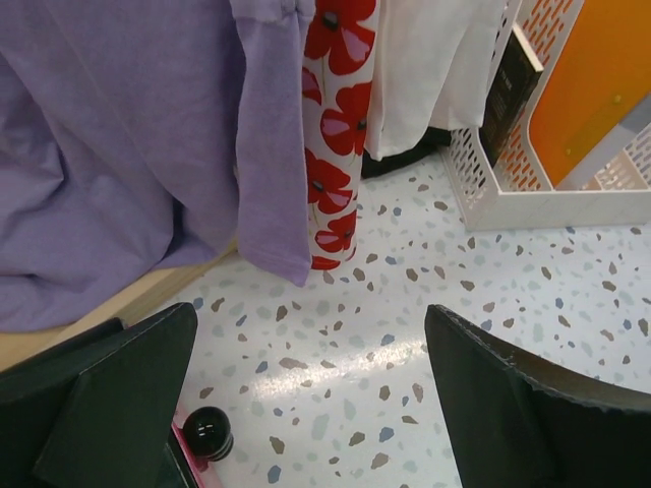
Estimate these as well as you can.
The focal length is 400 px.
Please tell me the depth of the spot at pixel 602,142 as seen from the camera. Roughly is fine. It's roughly 459 mm from the lens.
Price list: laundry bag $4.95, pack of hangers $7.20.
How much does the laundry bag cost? The laundry bag costs $4.95.
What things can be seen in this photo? There is purple fabric, a flower-print cloth, a white cloth, something black, a white basket holding a dark box and an orange item, a light wooden piece, a shiny black ball-shaped object, and dark gripper fingers over a speckled surface.
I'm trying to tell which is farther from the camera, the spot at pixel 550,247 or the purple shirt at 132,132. That's the spot at pixel 550,247.
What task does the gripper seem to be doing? It seems to be handling or sorting clothes, though the exact task isn't clear.
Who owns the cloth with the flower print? The photo can't show who owns it, so I can't tell.
